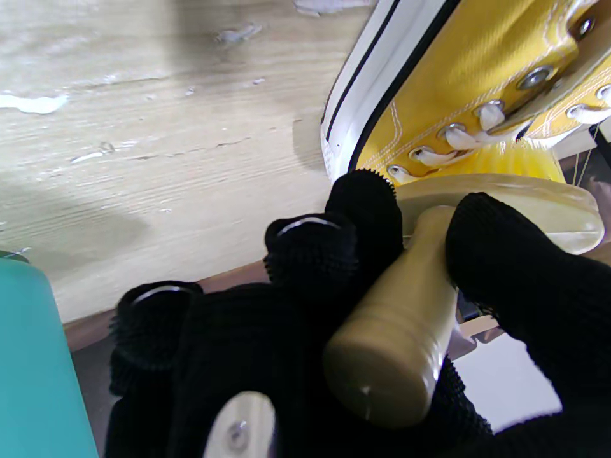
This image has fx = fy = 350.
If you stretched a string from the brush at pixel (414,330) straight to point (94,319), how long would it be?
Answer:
44.8 centimeters.
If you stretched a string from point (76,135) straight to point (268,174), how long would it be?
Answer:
11.5 centimeters.
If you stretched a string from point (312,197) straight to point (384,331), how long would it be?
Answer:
24.4 centimeters.
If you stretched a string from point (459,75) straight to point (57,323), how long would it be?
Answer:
25.5 centimeters.
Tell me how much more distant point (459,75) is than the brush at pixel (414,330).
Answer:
4.6 centimeters.
